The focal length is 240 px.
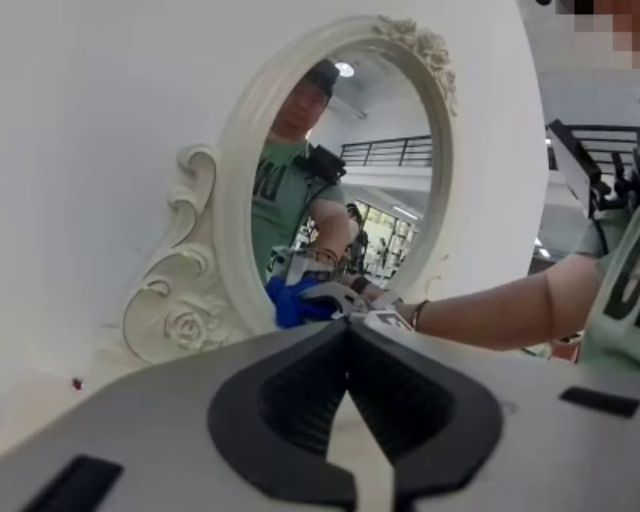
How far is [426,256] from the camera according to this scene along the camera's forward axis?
0.561m

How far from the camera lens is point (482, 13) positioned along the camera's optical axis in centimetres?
46.5

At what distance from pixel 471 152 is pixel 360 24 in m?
0.464

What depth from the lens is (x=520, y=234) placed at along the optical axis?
1.017 meters

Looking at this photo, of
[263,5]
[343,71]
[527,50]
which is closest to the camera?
[263,5]

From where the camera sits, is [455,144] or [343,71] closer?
[343,71]

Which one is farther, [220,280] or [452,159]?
[452,159]

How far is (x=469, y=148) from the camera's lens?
21.30 inches

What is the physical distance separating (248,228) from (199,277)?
0.094 metres

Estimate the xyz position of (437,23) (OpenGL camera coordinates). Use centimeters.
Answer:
(28.0, 55.1, -36.9)

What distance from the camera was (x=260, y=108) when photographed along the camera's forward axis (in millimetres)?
271

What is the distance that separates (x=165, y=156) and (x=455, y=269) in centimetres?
72.2

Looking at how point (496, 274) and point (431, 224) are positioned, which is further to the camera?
point (496, 274)

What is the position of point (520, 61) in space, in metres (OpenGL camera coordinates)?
(1.022, 0.939, -0.720)

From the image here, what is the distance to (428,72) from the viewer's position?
1.274ft

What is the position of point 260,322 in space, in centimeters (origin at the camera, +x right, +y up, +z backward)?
(-9.3, -10.5, -38.2)

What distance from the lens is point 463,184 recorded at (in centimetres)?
56.0

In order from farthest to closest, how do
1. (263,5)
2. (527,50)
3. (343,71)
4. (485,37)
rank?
(527,50) > (485,37) > (343,71) > (263,5)

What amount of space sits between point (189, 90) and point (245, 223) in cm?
18.8

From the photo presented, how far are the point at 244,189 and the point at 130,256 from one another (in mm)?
174

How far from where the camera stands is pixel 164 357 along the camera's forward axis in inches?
12.50

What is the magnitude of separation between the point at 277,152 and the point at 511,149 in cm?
96.6

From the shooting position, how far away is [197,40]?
219mm
